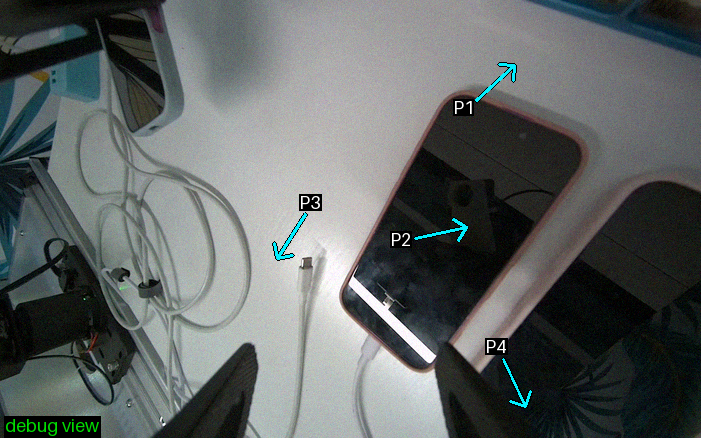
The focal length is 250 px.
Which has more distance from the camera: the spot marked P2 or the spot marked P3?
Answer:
The spot marked P3 sits farther back.
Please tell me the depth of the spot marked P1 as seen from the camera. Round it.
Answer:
The depth is 13 cm.
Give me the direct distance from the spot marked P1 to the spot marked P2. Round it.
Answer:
approx 8 cm
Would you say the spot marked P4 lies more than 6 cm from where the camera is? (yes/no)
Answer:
Yes.
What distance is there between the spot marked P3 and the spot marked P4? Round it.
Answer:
Approximately 18 cm.
